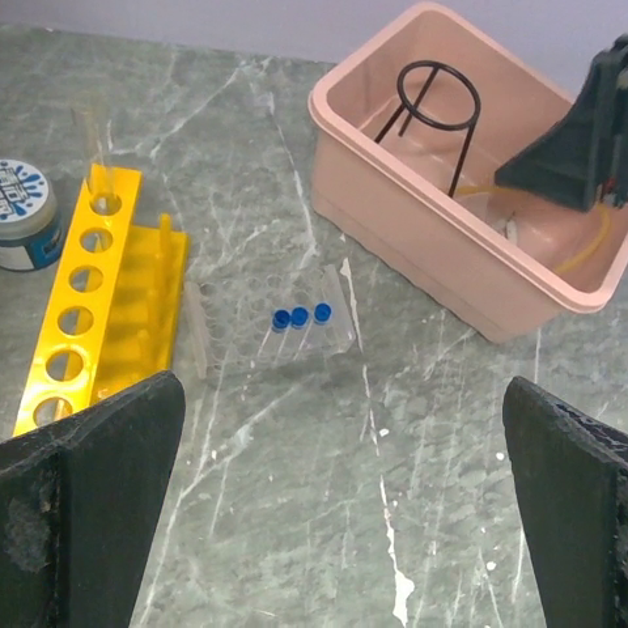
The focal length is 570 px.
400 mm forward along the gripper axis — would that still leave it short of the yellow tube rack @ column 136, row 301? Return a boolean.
False
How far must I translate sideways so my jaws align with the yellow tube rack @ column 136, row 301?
19 cm to the left to line up with the yellow tube rack @ column 136, row 301.
